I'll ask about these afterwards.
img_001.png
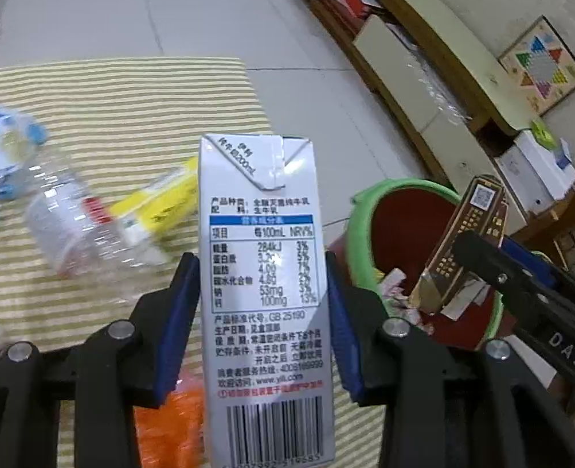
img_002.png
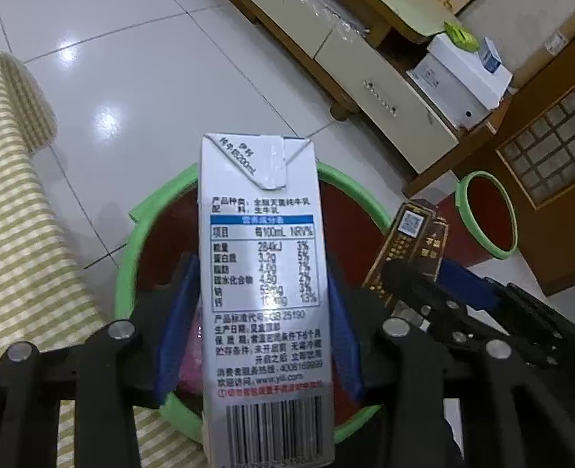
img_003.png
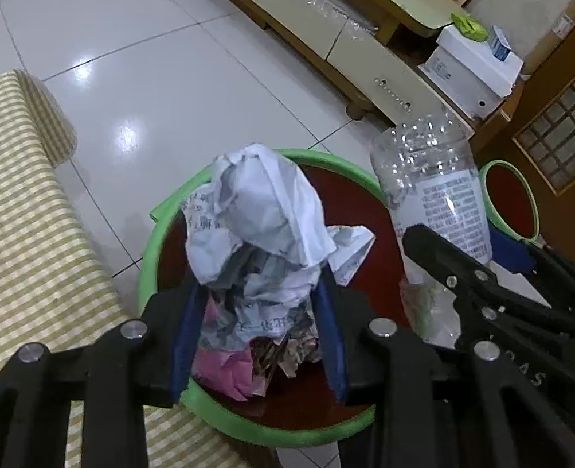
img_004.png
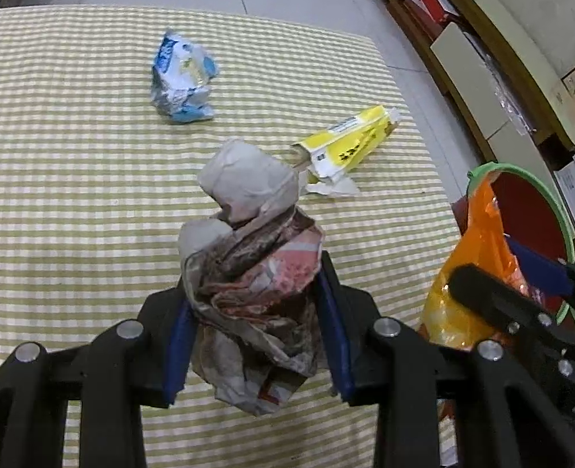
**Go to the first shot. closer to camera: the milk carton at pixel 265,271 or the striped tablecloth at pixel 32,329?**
milk carton

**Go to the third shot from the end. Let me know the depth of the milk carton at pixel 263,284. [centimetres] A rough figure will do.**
10

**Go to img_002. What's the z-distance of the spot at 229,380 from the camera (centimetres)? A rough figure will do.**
10

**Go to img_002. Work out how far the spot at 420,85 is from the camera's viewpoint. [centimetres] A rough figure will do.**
87

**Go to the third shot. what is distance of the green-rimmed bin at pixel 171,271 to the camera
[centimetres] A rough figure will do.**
26

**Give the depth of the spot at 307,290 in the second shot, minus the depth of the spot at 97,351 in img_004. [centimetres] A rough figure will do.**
4

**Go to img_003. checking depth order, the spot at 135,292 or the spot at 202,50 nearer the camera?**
spot at 135,292

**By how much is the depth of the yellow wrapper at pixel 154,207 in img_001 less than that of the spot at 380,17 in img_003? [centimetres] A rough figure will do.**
53

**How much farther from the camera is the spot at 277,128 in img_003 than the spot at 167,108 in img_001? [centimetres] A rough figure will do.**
59

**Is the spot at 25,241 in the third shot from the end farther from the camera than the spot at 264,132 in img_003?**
No.

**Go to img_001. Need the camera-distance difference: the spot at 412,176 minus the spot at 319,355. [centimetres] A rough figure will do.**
109

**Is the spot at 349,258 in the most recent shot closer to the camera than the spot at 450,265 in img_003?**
No.

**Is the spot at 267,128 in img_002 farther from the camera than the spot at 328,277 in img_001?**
Yes.

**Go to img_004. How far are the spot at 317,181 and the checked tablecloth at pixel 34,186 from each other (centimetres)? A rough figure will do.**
23

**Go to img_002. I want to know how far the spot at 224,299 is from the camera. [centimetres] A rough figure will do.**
10

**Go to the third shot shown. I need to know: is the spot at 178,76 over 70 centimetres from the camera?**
Yes.

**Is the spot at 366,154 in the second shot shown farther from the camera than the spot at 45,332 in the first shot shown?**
Yes.

